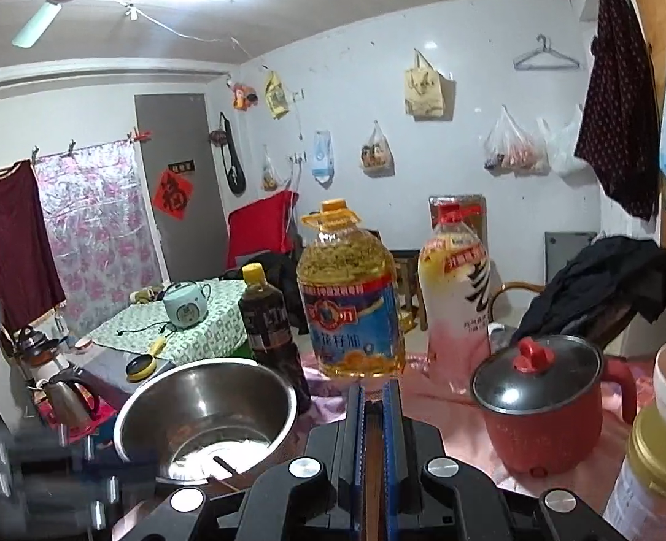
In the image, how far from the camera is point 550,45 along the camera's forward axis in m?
1.76

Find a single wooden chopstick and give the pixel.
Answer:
[372,495]

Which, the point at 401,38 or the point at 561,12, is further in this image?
the point at 401,38

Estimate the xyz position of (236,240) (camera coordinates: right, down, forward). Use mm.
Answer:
(-809, -258, 3077)

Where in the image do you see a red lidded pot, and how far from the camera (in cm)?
(547, 403), 33.0 cm

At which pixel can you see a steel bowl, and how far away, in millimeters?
(203, 421), 576 millimeters

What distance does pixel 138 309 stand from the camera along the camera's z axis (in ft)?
7.24

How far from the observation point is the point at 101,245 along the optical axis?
2.23 meters

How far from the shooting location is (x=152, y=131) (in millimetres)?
2587

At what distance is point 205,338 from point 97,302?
1.07 metres

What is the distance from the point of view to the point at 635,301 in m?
0.70

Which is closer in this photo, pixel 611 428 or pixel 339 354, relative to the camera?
pixel 611 428

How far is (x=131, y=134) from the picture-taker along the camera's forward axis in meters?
2.42

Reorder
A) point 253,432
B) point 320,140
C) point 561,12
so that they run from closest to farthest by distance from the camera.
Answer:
point 253,432, point 561,12, point 320,140

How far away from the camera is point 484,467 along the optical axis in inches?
16.50

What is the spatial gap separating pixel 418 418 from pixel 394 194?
2251mm

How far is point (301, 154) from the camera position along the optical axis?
113.77 inches

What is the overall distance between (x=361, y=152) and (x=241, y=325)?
1.50m

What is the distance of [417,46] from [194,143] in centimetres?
195.1

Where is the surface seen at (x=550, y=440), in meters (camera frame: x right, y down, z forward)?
(0.236, 0.186, 0.334)
